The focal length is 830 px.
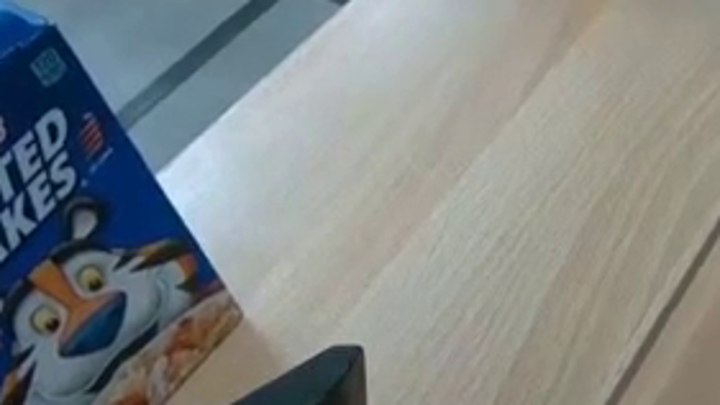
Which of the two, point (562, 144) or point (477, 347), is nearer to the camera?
point (477, 347)

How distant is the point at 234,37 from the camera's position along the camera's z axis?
7.011ft

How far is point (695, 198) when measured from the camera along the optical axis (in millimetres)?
268

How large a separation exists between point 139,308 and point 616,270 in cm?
14.3

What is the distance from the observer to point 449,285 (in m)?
0.270

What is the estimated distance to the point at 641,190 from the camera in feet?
0.905

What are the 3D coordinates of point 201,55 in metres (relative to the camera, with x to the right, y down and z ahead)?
(-0.366, -0.351, 2.119)

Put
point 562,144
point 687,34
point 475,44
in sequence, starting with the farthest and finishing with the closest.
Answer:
point 475,44 → point 687,34 → point 562,144

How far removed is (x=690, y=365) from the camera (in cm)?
38.3

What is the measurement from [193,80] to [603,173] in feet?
6.069

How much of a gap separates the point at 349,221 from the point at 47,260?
108mm

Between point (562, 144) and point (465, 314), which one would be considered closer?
point (465, 314)

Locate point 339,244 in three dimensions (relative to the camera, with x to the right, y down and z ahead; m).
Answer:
(-0.006, 0.015, 0.293)

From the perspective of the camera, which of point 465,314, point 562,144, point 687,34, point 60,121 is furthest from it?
point 687,34

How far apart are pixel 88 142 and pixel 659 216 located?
0.567 ft

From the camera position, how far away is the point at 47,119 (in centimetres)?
20.6

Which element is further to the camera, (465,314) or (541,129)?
(541,129)

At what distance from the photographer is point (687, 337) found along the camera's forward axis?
393 mm

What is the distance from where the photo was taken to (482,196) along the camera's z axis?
292 mm

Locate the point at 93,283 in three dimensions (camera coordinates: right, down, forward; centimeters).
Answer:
(-6.7, 2.1, 23.1)

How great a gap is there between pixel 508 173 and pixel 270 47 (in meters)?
1.831

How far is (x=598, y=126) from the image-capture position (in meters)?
0.300

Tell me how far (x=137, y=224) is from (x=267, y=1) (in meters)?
2.045
